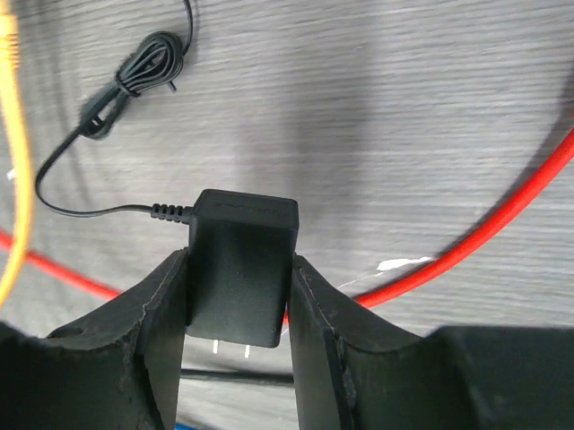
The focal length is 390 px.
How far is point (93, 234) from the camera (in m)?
0.239
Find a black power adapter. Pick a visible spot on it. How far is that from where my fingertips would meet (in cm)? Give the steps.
Where the fingertips would meet: at (239, 260), depth ≈ 14.9 cm
Black power adapter: at (243, 224), depth ≈ 12.2 cm
Ahead = object depth - fingertip depth = 12.2 - 14.9 = -2.7 cm
Right of the fingertips ≈ 0.2 cm
Down from the fingertips ≈ -1.4 cm
Straight-line distance = sqrt(ahead^2 + right^2 + down^2) = sqrt((-2.7)^2 + 0.2^2 + (-1.4)^2) = 3.0 cm
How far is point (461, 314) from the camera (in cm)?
17.7
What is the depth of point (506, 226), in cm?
15.6
